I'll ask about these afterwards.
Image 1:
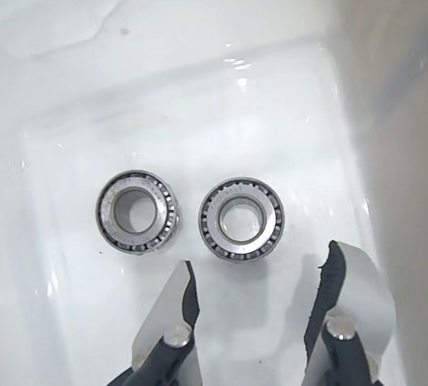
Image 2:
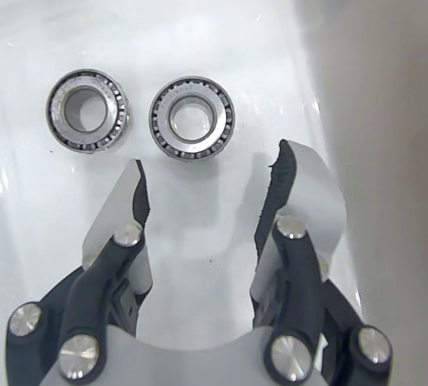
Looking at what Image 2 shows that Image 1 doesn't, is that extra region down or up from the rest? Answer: down
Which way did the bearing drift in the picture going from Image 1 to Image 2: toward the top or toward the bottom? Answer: toward the top
